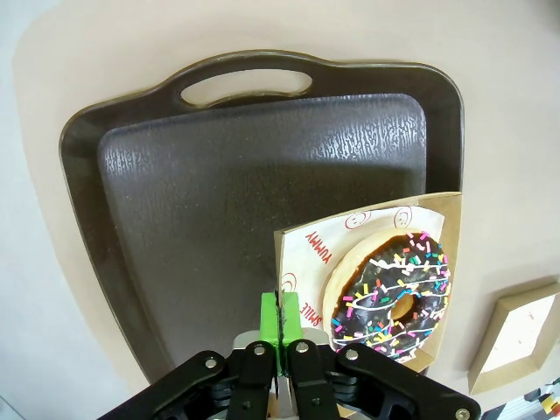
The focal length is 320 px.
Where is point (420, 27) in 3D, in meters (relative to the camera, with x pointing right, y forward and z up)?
(0.103, 0.185, 0.135)

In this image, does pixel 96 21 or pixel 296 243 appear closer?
pixel 296 243

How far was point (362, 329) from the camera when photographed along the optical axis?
0.543ft

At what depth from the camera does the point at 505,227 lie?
241 millimetres

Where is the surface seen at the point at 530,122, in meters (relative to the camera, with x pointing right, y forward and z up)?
(0.220, 0.205, 0.080)

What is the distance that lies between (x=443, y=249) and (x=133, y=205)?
0.756 ft

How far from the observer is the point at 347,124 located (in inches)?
8.28

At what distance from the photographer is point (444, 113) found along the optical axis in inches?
7.46

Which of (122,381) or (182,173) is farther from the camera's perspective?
(122,381)

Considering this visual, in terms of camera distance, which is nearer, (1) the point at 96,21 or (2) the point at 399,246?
(2) the point at 399,246

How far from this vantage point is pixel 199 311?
27.3 cm

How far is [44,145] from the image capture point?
0.219m

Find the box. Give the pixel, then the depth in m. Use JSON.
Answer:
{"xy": [302, 254], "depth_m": 0.152}

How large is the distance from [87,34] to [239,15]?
0.400 ft

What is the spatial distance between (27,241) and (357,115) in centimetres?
33.5

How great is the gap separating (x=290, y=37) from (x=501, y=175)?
0.675 ft

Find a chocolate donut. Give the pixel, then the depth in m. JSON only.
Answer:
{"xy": [394, 293], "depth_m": 0.164}

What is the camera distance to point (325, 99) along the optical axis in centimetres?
20.4

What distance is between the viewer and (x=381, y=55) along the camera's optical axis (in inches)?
7.67
